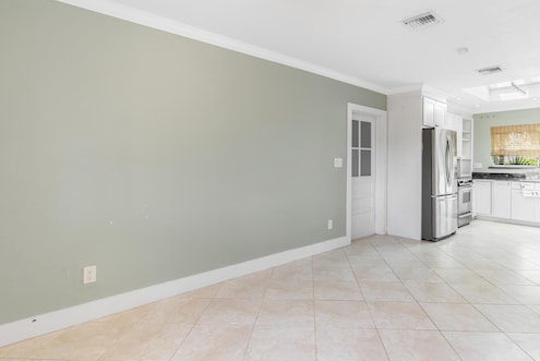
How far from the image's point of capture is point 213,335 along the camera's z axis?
2.24m

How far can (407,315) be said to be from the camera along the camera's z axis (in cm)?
238

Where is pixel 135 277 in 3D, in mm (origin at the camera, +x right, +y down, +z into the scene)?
(-1095, 795, 2674)

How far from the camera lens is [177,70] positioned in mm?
2763

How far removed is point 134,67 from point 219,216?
5.03ft

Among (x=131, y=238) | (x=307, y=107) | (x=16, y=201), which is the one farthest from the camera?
(x=307, y=107)

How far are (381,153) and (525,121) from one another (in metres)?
3.52

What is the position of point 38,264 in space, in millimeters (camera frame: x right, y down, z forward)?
(-1597, 575, 2306)

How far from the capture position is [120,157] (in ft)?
8.34

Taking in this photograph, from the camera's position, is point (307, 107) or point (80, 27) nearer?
point (80, 27)

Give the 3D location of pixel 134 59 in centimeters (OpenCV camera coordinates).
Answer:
(-111, -101, 256)

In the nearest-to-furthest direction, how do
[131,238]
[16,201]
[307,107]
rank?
[16,201] < [131,238] < [307,107]

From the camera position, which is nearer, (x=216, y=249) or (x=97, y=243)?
(x=97, y=243)

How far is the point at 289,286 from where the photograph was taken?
9.88 feet

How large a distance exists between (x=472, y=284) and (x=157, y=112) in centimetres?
344

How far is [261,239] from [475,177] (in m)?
5.46

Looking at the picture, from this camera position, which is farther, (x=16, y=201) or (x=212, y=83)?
(x=212, y=83)

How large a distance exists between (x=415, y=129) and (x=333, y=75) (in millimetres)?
1667

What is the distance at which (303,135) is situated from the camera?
12.1 ft

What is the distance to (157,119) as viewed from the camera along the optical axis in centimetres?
269

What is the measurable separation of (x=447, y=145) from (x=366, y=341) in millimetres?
3781

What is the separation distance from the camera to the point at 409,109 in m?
4.60

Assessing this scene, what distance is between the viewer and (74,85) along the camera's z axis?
92.1 inches
